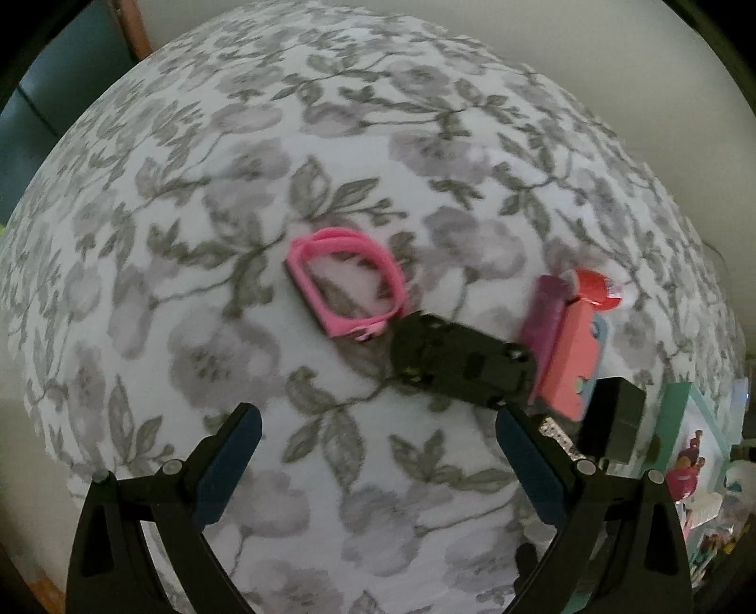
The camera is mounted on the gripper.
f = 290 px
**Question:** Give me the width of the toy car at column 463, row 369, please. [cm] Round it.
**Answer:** 3 centimeters

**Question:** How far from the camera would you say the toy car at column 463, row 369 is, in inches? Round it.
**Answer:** Maybe 5 inches.

